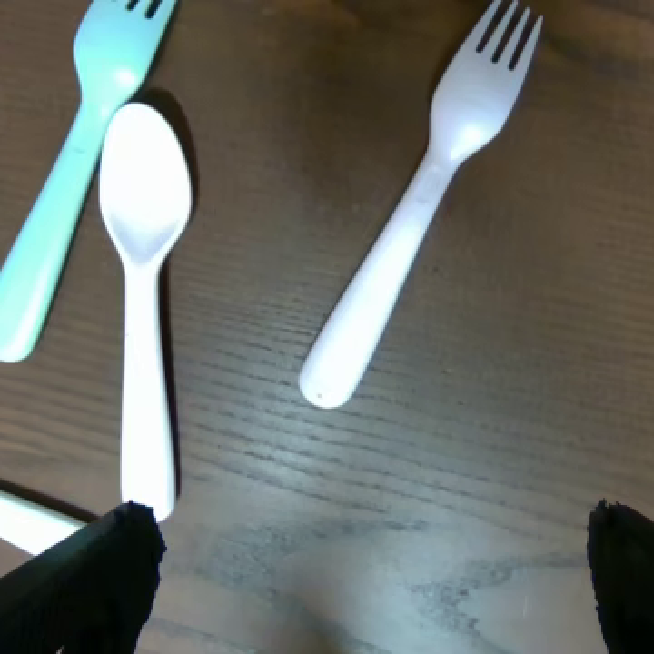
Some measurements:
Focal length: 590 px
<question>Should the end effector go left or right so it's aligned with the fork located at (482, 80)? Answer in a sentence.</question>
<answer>With the gripper as reference, the fork located at (482, 80) sits to the right.</answer>
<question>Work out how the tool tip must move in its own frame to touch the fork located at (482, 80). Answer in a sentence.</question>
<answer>The hand-frame displacement from the fingertips to the fork located at (482, 80) is 1.5 in to the right, 2.4 in up and 5.5 in forward.</answer>
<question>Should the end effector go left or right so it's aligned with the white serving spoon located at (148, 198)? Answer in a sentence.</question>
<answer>With the gripper as reference, the white serving spoon located at (148, 198) sits to the left.</answer>
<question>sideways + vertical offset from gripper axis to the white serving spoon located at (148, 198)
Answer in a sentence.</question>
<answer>The sideways and vertical offset from the gripper's axis to the white serving spoon located at (148, 198) is 3.0 in to the left and 0.9 in up.</answer>
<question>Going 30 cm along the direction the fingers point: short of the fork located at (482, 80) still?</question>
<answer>no</answer>
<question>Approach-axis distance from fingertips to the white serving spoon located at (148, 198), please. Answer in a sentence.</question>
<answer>Counting only the direction the gripper points, the white serving spoon located at (148, 198) is ahead of the jaw tips by 5.3 in.</answer>
